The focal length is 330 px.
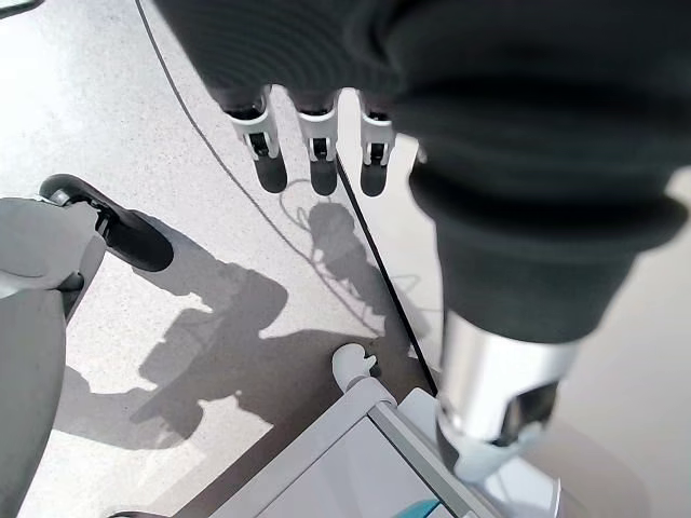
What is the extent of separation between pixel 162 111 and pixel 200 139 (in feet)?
0.214

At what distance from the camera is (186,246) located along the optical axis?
0.616 metres

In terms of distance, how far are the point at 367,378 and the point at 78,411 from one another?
543 mm

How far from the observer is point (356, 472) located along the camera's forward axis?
1.849 feet

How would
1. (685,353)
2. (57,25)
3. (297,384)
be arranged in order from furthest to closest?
(297,384) → (57,25) → (685,353)

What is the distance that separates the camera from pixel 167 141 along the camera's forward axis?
1.854ft

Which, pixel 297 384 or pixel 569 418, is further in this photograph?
pixel 297 384

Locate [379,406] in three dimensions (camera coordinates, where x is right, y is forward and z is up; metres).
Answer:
(0.080, 0.657, -0.238)

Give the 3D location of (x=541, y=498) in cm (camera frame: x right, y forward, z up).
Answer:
(28.1, 46.7, -29.5)

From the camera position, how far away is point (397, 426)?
602mm

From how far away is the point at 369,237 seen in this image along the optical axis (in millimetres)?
760

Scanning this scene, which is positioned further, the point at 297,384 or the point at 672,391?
the point at 297,384

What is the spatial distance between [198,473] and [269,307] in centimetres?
39.8

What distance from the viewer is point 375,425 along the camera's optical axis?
623 mm

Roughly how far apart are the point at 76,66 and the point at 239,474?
822 millimetres

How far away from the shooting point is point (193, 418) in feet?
2.298

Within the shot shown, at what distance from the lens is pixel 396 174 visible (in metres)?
0.553

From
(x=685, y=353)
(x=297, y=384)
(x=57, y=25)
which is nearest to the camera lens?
(x=685, y=353)

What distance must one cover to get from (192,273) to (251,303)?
0.411ft

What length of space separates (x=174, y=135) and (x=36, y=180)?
0.209 metres

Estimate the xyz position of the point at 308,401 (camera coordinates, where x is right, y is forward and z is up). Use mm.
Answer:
(-74, 803, -280)

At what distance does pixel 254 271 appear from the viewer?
2.222 ft
